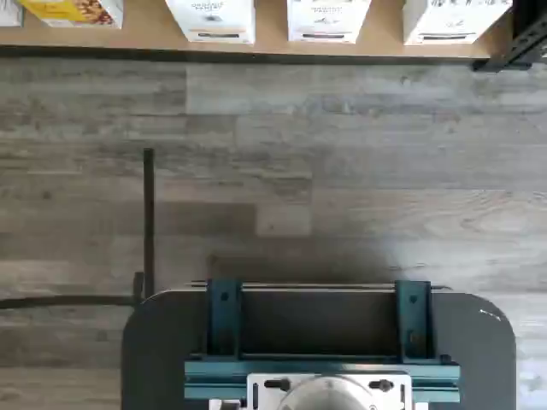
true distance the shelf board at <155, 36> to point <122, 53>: 4 in
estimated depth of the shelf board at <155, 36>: 37 in
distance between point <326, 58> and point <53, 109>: 21 in
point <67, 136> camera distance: 40 in
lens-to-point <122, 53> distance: 39 in
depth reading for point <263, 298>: 25 in
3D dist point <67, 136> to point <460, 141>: 30 in
